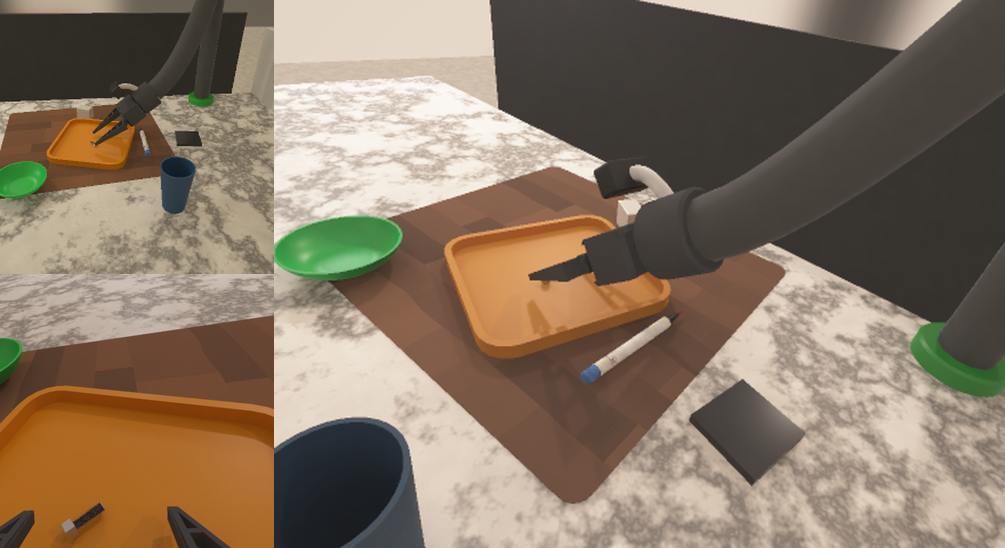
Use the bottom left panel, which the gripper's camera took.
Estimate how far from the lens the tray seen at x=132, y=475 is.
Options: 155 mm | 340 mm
155 mm
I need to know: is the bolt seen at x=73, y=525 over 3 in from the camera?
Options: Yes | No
Yes
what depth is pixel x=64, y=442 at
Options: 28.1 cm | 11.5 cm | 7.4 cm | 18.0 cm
18.0 cm
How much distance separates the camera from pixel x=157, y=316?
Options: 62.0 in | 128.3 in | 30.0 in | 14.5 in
14.5 in
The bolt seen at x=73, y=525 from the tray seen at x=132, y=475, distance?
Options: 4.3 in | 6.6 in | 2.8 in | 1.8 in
1.8 in
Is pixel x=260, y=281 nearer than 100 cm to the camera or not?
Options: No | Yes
Yes
